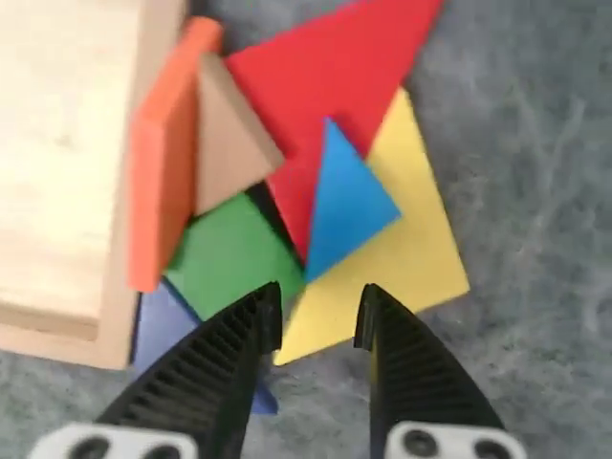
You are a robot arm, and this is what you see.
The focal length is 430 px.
Can you estimate how far pixel (334, 43) is from pixel (20, 21)?
A: 4.6cm
B: 2.4cm
C: 16.2cm
D: 8.6cm
Answer: D
Can you estimate how far pixel (452, 267) is from pixel (597, 106)?
A: 1.5cm
B: 13.6cm
C: 6.5cm
D: 3.1cm
Answer: C
Can you estimate how far pixel (501, 178) is from pixel (385, 382)?
A: 8.0cm
B: 11.5cm
Answer: A
What distance separates pixel (385, 382) from the camera?
A: 20.8cm
B: 31.6cm
C: 8.9cm
D: 13.6cm
Answer: C
